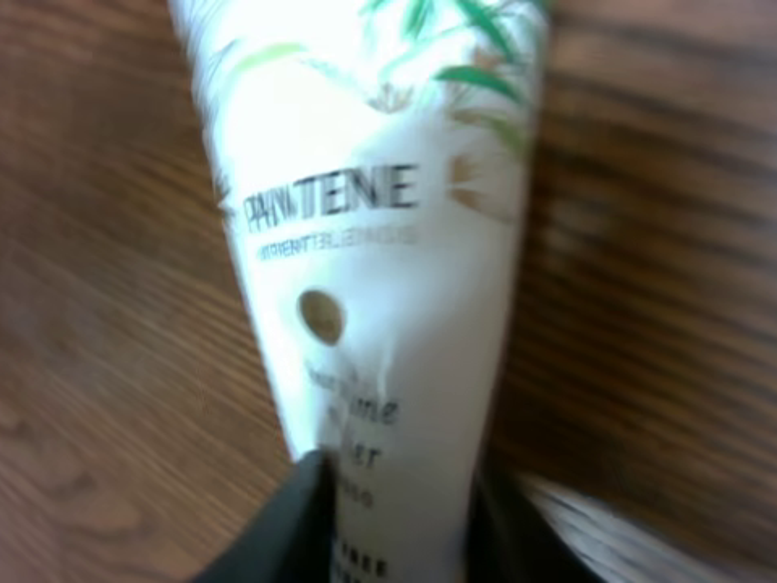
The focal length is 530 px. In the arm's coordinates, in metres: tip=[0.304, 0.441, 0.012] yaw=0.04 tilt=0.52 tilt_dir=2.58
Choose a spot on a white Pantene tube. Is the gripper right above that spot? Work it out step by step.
White Pantene tube: at (368, 96)
Where the gripper would land: (397, 482)
Error right in the image: about -0.008 m
Error up in the image: about 0.068 m
Image right, in the arm's axes = (cos(yaw), sin(yaw)) = (cos(0.04), sin(0.04)) = (0.999, 0.040)
Image up, in the arm's axes = (-sin(yaw), cos(yaw)) = (-0.040, 0.999)
Move = error right * image right + error up * image up = -0.008 * (0.999, 0.040) + 0.068 * (-0.040, 0.999) = (-0.011, 0.068) m
Target = tip + move = (0.304, 0.441) + (-0.011, 0.068) = (0.293, 0.509) m
Distance to move = sqrt((-0.011)^2 + 0.068^2) = 0.069 m
Lined up (within 0.02 m)? 0.069 >= 0.02, so no
